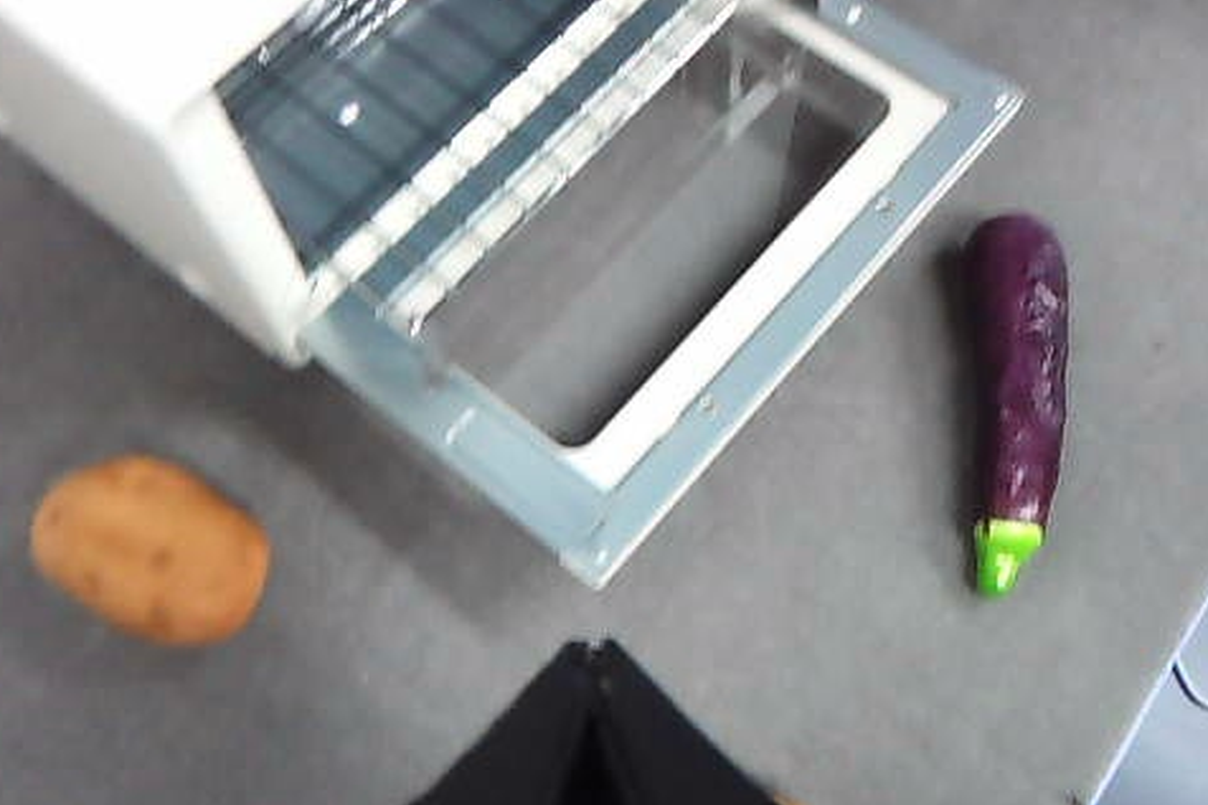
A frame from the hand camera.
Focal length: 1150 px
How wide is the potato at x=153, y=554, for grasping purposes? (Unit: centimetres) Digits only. 9.1
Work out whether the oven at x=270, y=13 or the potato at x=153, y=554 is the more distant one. potato
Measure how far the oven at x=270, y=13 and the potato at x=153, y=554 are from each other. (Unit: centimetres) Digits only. 20.7
